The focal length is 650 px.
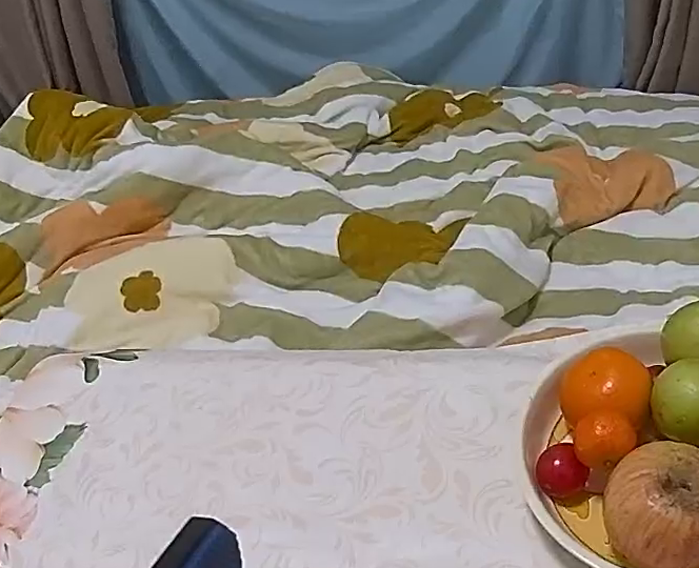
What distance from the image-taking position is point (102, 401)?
50.9 cm

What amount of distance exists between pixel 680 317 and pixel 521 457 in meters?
0.135

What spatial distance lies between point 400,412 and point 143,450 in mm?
196

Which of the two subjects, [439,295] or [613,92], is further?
[613,92]

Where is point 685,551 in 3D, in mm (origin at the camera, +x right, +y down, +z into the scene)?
(155, 127, 257)

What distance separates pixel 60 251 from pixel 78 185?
14.5 centimetres

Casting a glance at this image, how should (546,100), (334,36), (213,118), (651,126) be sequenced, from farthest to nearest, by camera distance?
(334,36)
(213,118)
(546,100)
(651,126)

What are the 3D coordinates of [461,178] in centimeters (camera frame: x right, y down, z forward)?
(17.8, -17.3, 103.3)

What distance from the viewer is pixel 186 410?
0.480 metres

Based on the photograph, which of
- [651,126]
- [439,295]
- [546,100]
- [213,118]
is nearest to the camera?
[439,295]

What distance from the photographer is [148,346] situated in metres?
0.857

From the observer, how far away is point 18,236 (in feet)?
3.440

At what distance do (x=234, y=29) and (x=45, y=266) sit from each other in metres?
0.864

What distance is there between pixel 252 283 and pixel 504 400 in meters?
0.536

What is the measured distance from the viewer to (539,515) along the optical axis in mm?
315

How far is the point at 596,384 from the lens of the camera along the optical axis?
354 millimetres

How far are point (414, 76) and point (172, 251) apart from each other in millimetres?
918

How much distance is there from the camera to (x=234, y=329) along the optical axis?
84.2 cm

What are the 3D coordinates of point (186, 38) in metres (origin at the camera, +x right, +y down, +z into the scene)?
(-0.467, -0.661, 1.637)

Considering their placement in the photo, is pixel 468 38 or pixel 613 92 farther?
pixel 468 38

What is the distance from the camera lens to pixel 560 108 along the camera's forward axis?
119.6 centimetres

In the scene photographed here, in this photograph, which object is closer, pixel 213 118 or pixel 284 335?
pixel 284 335

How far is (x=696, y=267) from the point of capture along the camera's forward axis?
77.0 centimetres
